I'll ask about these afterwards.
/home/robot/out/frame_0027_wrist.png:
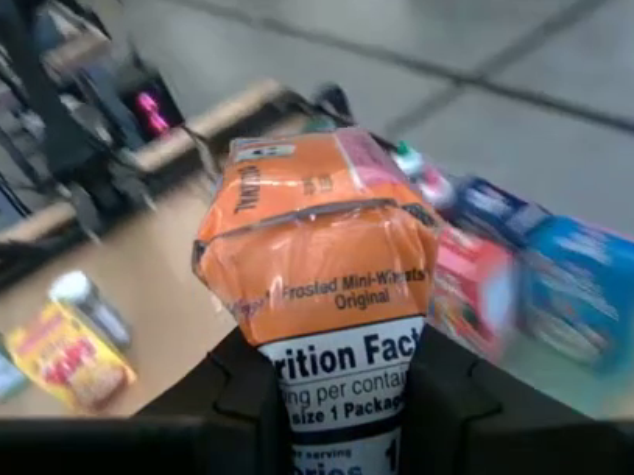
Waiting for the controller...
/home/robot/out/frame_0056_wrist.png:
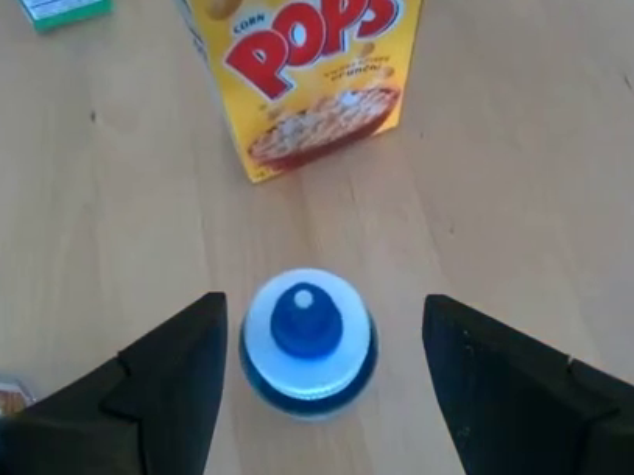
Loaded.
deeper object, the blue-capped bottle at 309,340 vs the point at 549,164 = The point at 549,164.
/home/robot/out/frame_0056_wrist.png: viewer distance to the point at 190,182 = 0.23 metres.
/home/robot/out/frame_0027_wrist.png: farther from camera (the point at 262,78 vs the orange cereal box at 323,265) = The point at 262,78.
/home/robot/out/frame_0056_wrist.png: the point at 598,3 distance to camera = 0.26 metres.
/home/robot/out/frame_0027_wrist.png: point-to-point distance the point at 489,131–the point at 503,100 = 0.23 metres.
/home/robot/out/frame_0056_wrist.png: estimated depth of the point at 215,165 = 0.23 metres.
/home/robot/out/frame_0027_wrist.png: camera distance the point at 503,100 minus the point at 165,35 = -2.21 metres.
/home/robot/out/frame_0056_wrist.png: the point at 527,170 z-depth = 0.23 metres.
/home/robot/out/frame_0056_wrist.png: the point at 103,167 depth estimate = 0.23 metres.
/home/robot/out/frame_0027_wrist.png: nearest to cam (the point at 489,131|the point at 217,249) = The point at 217,249.
